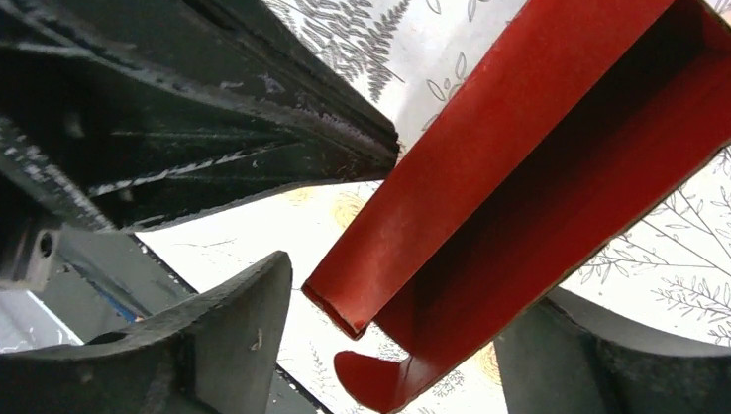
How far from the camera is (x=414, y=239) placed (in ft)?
0.380

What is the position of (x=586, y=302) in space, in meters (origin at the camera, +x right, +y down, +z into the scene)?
(0.049, 0.021, 0.092)

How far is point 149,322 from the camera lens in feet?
0.292

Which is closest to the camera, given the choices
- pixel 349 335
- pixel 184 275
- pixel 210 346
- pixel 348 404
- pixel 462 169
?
pixel 210 346

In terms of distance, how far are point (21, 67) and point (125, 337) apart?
0.048m

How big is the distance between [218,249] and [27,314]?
230 mm

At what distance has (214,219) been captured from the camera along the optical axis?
0.852ft

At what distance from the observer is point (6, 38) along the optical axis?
0.066 metres

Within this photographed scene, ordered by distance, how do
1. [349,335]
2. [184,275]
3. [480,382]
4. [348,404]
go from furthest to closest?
[184,275], [348,404], [480,382], [349,335]

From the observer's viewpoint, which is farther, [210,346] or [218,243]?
[218,243]

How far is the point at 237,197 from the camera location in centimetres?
12.3

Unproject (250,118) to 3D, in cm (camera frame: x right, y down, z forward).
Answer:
(-2.7, -2.1, 10.1)

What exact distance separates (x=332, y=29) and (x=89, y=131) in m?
0.130

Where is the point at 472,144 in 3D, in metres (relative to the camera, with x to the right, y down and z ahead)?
(0.026, -0.015, 0.102)

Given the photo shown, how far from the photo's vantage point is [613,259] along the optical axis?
175 millimetres

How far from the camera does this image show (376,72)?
0.638 feet

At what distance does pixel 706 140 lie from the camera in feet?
0.249

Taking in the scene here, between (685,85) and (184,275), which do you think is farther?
(184,275)

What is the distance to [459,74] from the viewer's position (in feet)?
0.590

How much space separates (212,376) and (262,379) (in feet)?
0.111

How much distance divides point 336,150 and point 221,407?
6.6 centimetres

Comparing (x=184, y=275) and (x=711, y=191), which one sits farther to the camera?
(x=184, y=275)

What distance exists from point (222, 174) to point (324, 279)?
0.137 ft
